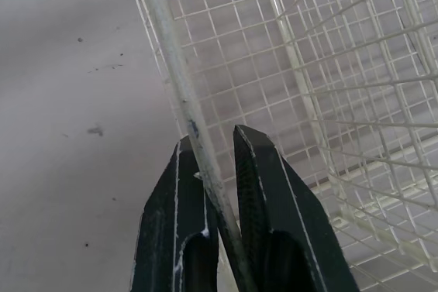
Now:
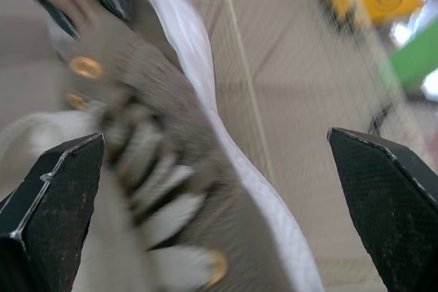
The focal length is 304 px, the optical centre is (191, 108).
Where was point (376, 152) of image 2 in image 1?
on the gripper
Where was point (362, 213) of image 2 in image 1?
on the gripper
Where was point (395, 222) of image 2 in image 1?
on the gripper
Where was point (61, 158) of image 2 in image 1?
on the gripper
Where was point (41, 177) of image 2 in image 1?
on the gripper
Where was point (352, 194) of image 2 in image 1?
on the gripper
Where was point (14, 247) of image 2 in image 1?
on the gripper
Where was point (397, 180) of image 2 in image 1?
on the gripper
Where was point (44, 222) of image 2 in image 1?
on the gripper
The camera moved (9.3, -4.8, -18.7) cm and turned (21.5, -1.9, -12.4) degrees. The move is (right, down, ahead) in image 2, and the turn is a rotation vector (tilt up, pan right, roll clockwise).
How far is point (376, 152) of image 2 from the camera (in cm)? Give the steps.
Same point in image 1: it moves with the camera, so can't triangulate
Depth by eye ≈ 7.7 cm
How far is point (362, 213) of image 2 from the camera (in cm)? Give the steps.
Same point in image 1: it moves with the camera, so can't triangulate
Depth by eye ≈ 8.5 cm
